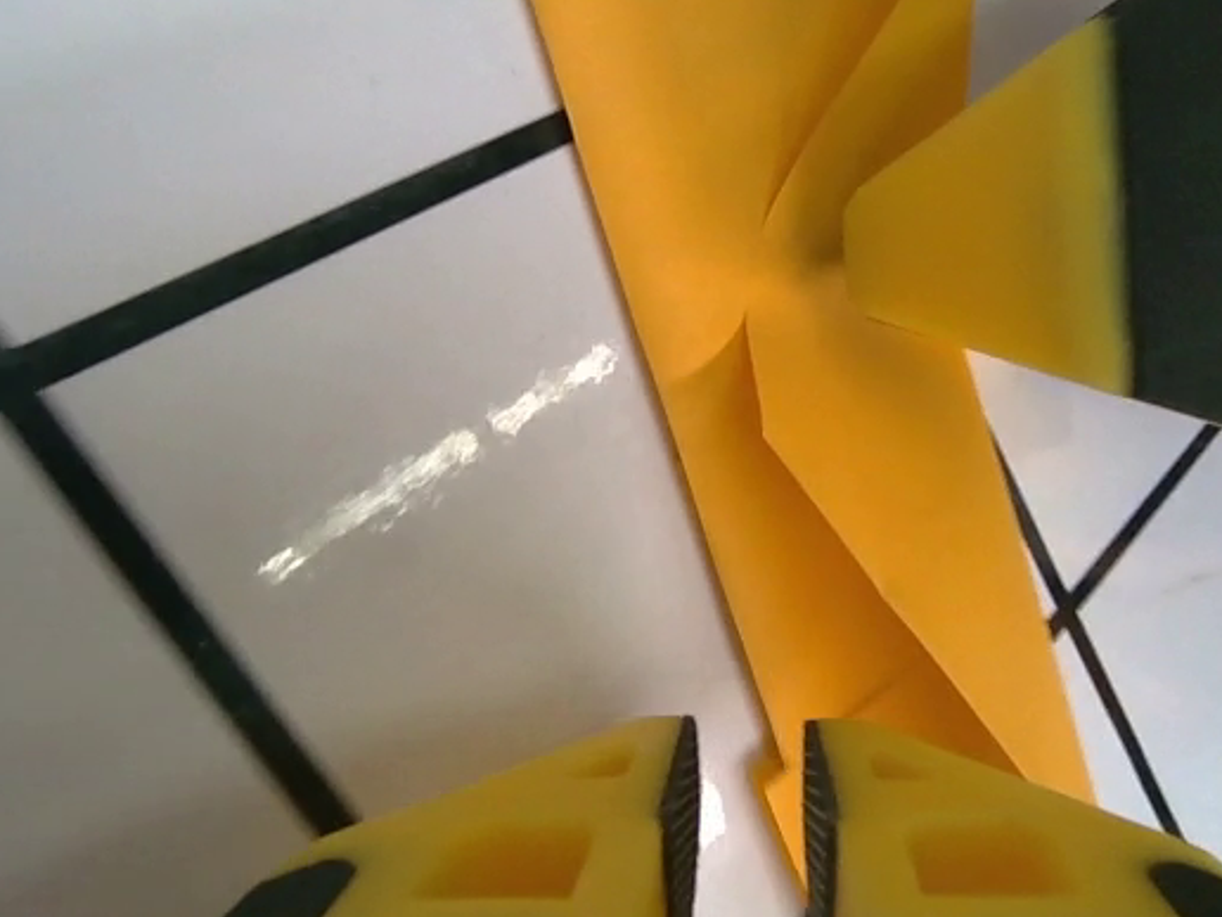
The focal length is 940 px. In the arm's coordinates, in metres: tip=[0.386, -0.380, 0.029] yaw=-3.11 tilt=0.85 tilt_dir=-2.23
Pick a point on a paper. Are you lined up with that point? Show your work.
Paper: at (735, 105)
Where the gripper would land if lowered straight down: (659, 734)
Error right in the image ≈ 0.007 m
Error up in the image ≈ 0.079 m
Image right, in the arm's axes = (cos(yaw), sin(yaw)) = (cos(-3.11), sin(-3.11)) = (-1.000, -0.032)
Image up, in the arm's axes = (-sin(yaw), cos(yaw)) = (0.032, -1.000)
Move = error right * image right + error up * image up = 0.007 * (-1.000, -0.032) + 0.079 * (0.032, -1.000) = (-0.004, -0.079) m
Goal = tip + move = (0.386, -0.380) + (-0.004, -0.079) = (0.382, -0.459) m
Length of the move = sqrt((-0.004)^2 + (-0.079)^2) = 0.079 m
Lined up (within 0.02 m)? 0.079 >= 0.02, so no
